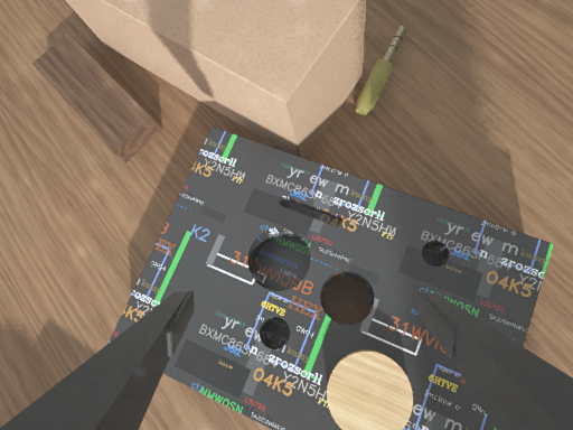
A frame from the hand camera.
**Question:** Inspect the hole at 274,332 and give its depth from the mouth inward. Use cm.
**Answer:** 2.4 cm

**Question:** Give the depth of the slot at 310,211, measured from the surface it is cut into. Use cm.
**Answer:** 0.9 cm

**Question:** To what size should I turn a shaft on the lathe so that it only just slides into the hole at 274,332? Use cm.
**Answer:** 1.6 cm

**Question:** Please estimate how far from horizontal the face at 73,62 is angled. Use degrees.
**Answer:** 0°

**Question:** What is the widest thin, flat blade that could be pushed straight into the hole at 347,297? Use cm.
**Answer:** 2.8 cm

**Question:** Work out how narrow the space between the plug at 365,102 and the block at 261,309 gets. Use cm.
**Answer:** 5.0 cm

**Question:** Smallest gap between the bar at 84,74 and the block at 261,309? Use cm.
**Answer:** 5.0 cm

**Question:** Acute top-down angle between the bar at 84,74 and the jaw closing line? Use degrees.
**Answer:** 46°

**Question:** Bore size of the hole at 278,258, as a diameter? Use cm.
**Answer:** 3.4 cm

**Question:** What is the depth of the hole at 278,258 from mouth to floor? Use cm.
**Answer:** 2.3 cm

